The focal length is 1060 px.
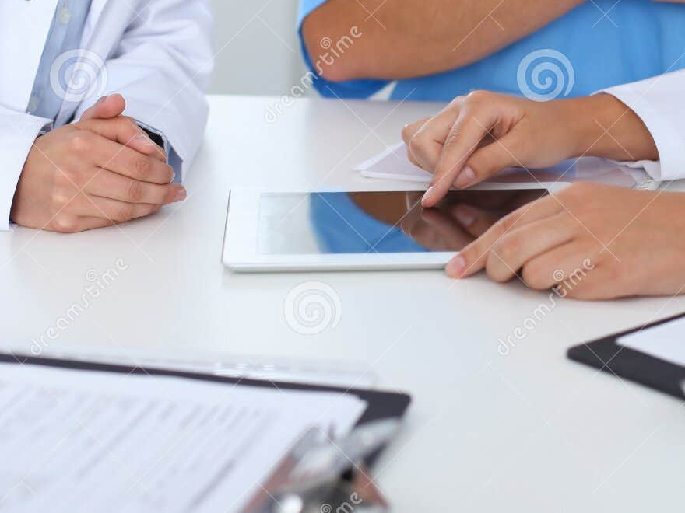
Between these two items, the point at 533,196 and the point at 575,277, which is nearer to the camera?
the point at 575,277

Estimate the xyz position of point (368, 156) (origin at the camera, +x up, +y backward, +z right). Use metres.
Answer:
(0.12, -1.23, 0.03)

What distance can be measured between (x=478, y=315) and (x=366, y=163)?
46cm

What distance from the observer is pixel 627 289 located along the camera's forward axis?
781 millimetres

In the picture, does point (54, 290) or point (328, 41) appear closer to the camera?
point (54, 290)

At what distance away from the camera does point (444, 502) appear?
52 cm

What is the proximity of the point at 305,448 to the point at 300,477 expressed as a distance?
3 cm

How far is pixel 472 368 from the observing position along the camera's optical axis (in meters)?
0.67

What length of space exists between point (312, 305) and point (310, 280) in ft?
0.20

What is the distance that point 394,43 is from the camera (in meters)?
1.51

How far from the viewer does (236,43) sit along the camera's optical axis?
121 inches

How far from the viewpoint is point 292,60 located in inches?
122

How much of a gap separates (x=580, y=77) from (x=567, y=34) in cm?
7

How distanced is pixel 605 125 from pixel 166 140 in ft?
1.54

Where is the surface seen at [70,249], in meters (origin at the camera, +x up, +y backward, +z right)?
(0.01, -0.94, -0.24)

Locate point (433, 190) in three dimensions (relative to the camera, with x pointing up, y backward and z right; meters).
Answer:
(0.06, -1.01, 0.09)

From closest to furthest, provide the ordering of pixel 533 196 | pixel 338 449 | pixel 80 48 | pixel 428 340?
pixel 338 449, pixel 428 340, pixel 533 196, pixel 80 48

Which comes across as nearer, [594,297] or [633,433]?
[633,433]

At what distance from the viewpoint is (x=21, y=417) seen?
1.94ft

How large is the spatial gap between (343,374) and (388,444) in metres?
0.08

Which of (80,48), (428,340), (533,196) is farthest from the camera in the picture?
(80,48)

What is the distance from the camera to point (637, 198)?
0.85 meters

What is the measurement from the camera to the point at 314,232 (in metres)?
0.94
